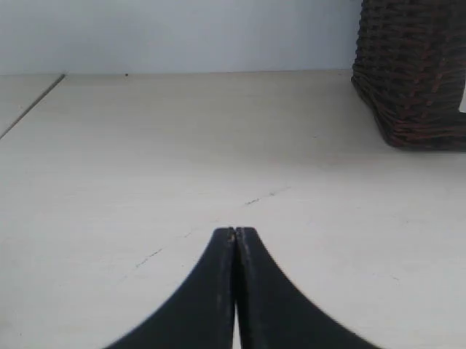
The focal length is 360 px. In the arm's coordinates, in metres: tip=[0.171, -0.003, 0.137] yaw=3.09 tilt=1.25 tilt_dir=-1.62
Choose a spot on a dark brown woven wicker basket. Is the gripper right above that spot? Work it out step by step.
Dark brown woven wicker basket: pixel (414, 80)
Going straight down, the gripper lands: below the picture
Error right in the picture ≈ 0.198 m
Error up in the picture ≈ 0.292 m
Picture right, in the arm's axes = (cos(yaw), sin(yaw)) = (cos(3.09), sin(3.09)) = (-0.999, 0.052)
Picture up, in the arm's axes = (-sin(yaw), cos(yaw)) = (-0.052, -0.999)
Move = error right · picture right + error up · picture up = 0.198 · (-0.999, 0.052) + 0.292 · (-0.052, -0.999) = (-0.213, -0.281) m
New position = tip + move = (0.171, -0.003) + (-0.213, -0.281) = (-0.042, -0.284) m
Length of the move = √((-0.213)² + (-0.281)²) = 0.353 m
Lined up (within 0.02 m)? 0.353 ≥ 0.02, so no
